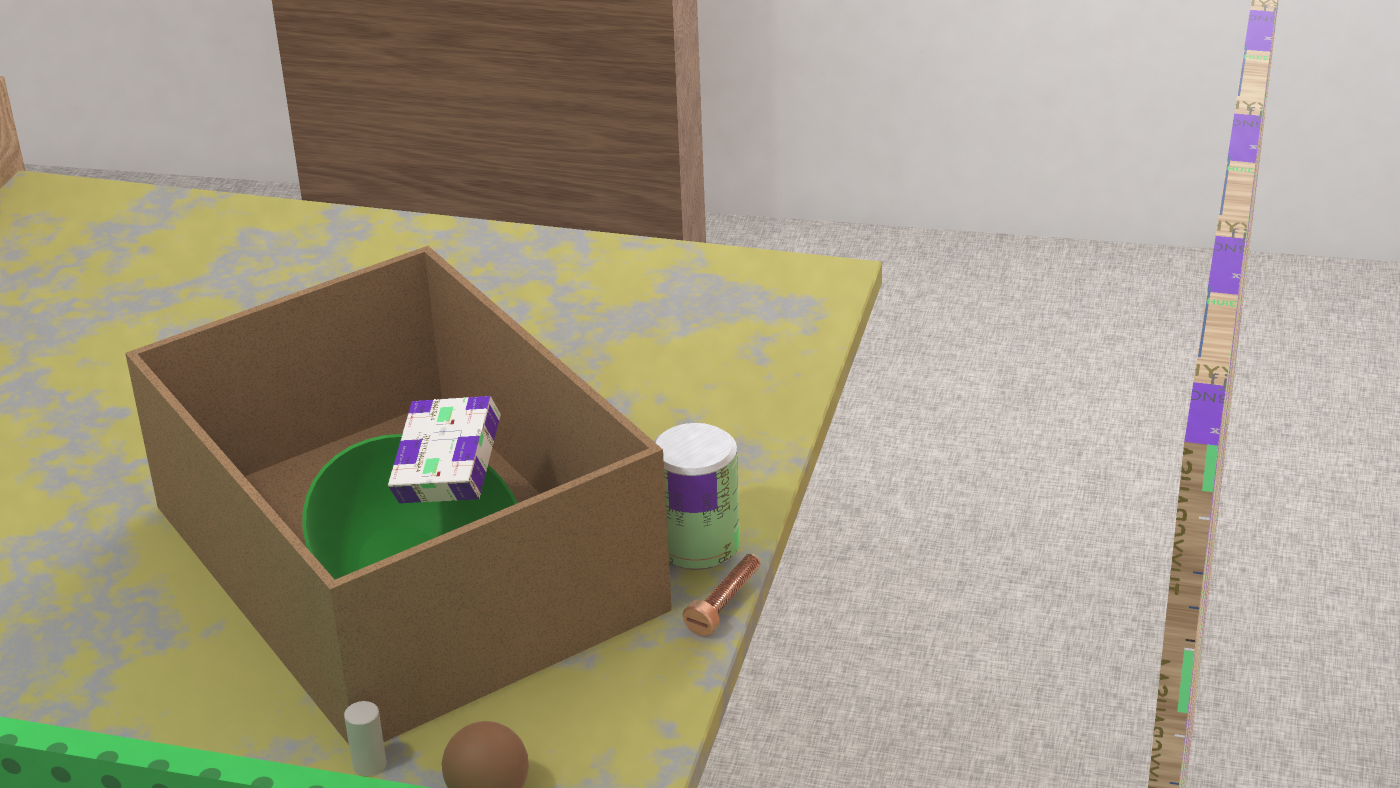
the bolt @ (709,609) depth (from camera) (m): 1.94
estimated depth of the ball @ (485,757) (m): 1.75
the box @ (444,450) observed depth (m): 1.96
pixel (926,462) depth value (m): 3.72
greater camera distance (the cylinder @ (365,738), pixel (855,346)): pixel (855,346)
greater camera distance (pixel (496,533), pixel (307,105)): pixel (307,105)
foreground pick, pixel (1003,285) vs pixel (1177,549): pixel (1177,549)
